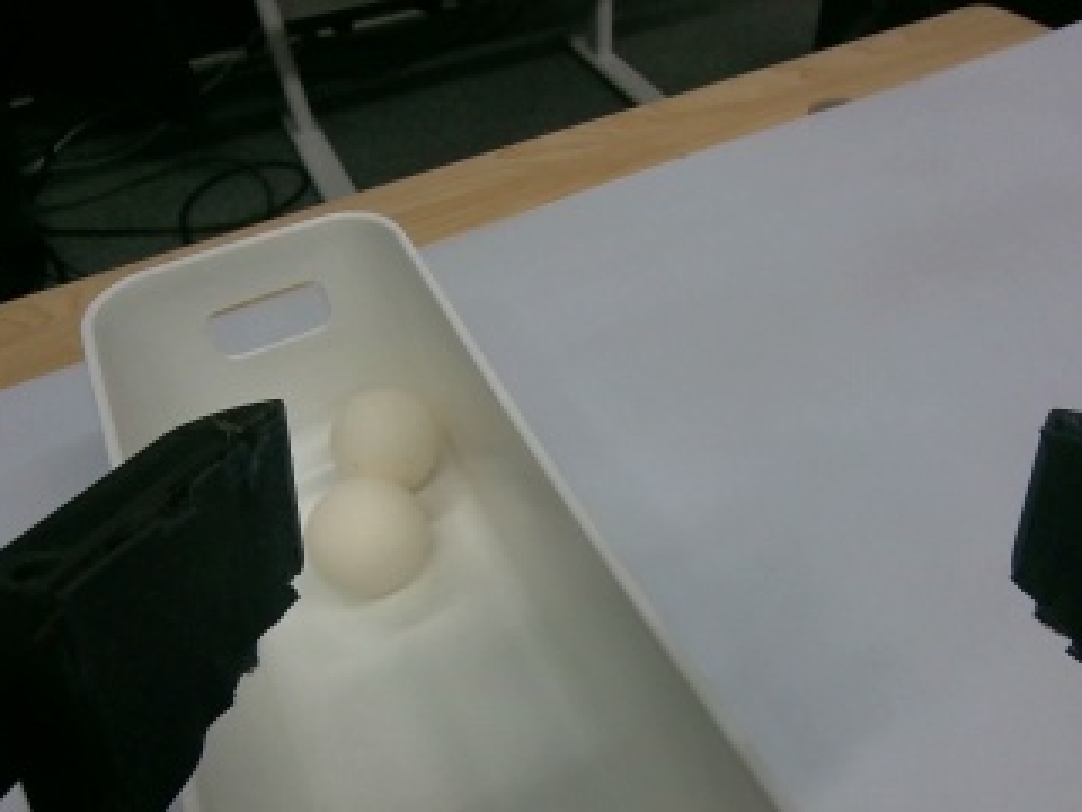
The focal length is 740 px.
How far is the white ball @ <366, 532> from me, looking through this camera? 246 mm
For my lab report, what is the width of the white ball @ <366, 532>? 39 mm
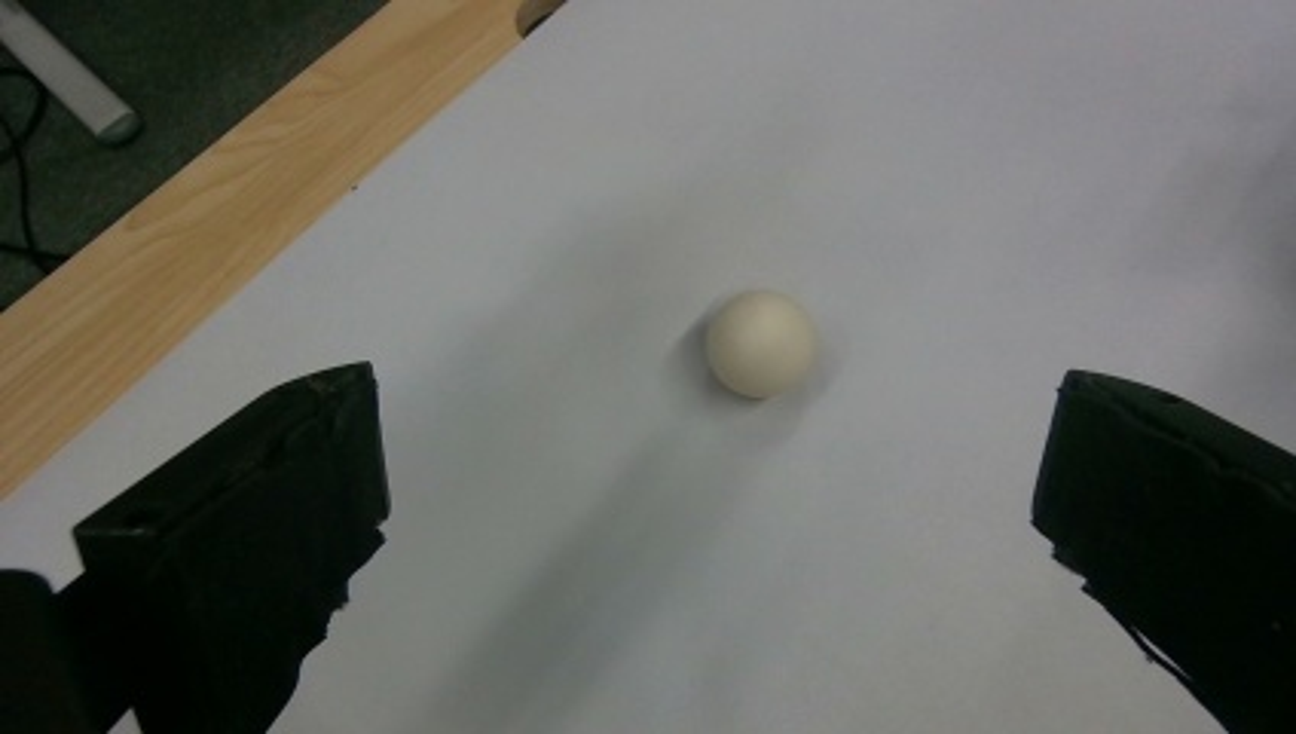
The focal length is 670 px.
How far is the smooth cream ball from me, looking through this camera? 232 mm
For my lab report, what is the width of the smooth cream ball? 37 mm
